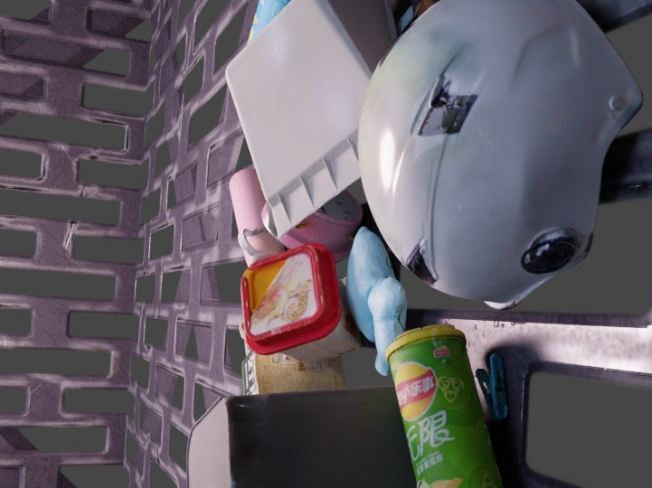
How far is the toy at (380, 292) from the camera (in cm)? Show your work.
Edges: (362, 227), (387, 376)
True size across the view ~ 16.2 cm
Size in the image = sqrt((387 - 362)**2 + (376 - 227)**2) = 151 px
Focal length ~ 830 px
Depth = focal length * true size / size in the image = 830 * 16.2 / 151 = 89.0 cm
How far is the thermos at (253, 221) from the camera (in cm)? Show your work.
Edges: (235, 172), (267, 257)
True size across the view ~ 14.0 cm
Size in the image = sqrt((267 - 235)**2 + (257 - 172)**2) = 91 px
Depth = focal length * true size / size in the image = 830 * 14.0 / 91 = 127.7 cm
